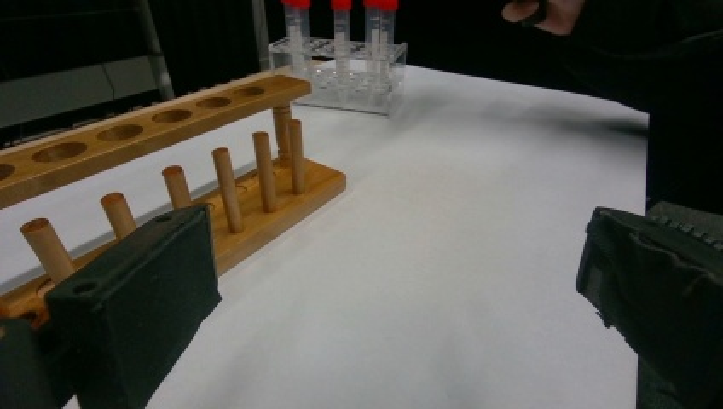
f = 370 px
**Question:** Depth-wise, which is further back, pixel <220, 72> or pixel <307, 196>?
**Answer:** Pixel <220, 72>

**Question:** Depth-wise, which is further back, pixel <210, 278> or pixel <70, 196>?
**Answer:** Pixel <70, 196>

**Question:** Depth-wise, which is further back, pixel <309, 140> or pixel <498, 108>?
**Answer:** Pixel <498, 108>

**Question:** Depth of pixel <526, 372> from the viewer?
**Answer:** 17.9cm

